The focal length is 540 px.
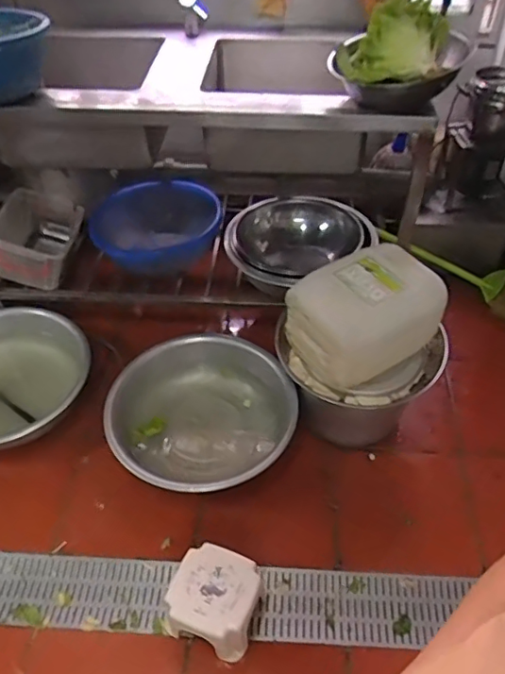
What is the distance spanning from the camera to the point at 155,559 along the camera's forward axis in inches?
58.03

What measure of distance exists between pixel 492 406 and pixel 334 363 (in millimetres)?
752

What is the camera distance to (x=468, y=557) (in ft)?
4.939

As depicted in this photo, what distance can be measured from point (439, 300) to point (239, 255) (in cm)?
69.2

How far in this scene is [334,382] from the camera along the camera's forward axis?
145.3 cm

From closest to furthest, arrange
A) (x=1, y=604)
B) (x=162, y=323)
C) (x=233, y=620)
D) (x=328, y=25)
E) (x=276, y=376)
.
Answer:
(x=233, y=620), (x=1, y=604), (x=276, y=376), (x=328, y=25), (x=162, y=323)

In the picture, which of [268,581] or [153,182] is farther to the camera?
[153,182]

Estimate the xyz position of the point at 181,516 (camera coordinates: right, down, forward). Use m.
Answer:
(-0.214, 0.546, 1.573)

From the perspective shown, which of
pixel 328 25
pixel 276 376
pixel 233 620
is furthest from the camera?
pixel 328 25

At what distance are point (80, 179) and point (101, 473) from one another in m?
1.079

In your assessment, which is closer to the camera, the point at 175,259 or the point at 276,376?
the point at 276,376

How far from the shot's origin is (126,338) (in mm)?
2408

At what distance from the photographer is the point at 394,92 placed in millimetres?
1384

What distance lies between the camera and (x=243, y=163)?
1.757 m

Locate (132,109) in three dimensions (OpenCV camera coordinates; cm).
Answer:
(-32.3, -60.4, 154.8)

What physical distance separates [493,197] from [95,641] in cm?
198.1

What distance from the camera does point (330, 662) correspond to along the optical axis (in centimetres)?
128.1

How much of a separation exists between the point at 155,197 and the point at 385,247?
0.935m

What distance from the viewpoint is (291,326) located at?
1.497 meters

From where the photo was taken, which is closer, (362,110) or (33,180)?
(362,110)

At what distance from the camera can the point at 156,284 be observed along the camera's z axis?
2176mm

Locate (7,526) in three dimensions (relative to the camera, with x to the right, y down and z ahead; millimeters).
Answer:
(-720, 558, 1538)

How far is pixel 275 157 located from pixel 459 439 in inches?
43.69
